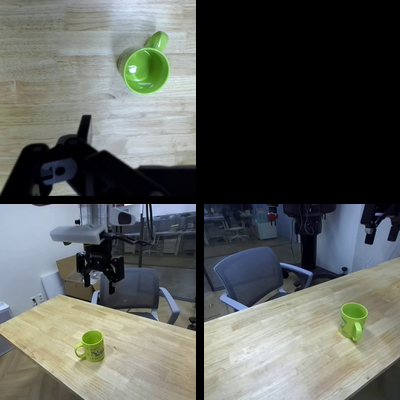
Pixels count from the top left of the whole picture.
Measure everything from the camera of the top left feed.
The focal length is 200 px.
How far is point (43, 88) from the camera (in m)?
0.45
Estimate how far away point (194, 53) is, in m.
0.45
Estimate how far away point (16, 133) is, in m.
0.48
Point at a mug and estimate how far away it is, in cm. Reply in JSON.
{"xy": [147, 70], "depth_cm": 44.8}
